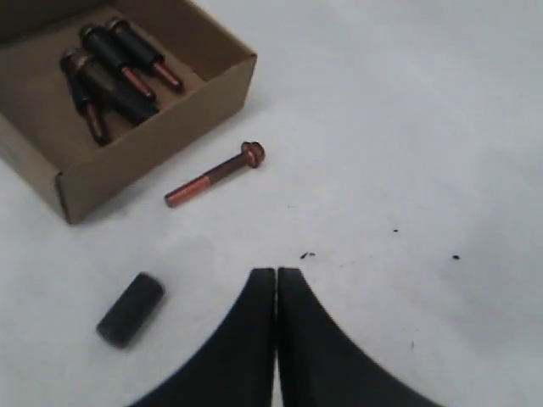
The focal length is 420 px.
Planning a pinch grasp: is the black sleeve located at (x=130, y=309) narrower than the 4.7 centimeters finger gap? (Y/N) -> Y
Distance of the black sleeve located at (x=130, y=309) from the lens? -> roughly 22.1 centimeters
